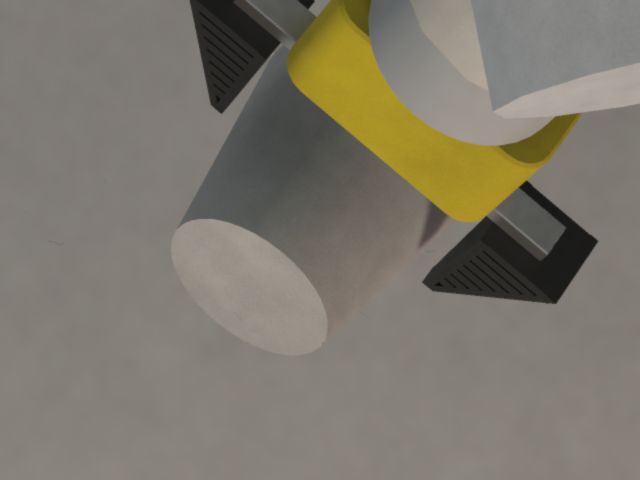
Please report the distance between the lens and the spot at x=332, y=394. [centimeters]
Answer:
About 160.5 cm.
Give me the depth of the spot at x=272, y=209. [centimeters]
Answer:
About 76.6 cm.
How far are the spot at x=466, y=75 and the cup at x=297, y=223 from each other (centimeters)?
Answer:
About 13.3 cm.
Find the depth of the cup at x=297, y=223. [centimeters]
Answer:
About 76.5 cm.
If you measured from the camera, how much farther would the spot at x=43, y=429 be than the spot at x=254, y=200 (centimeters)?
Answer:
About 83.5 cm.
Camera-to-spot at x=584, y=253 range (centimeters)?
Answer:
About 75.7 cm.
Does the spot at x=286, y=341 lie beyond 30 cm of the camera? Answer yes or no.
Answer:
Yes.
How far from the camera would you say the spot at x=466, y=75 is (centimeters)?
Answer:
About 64.9 cm.
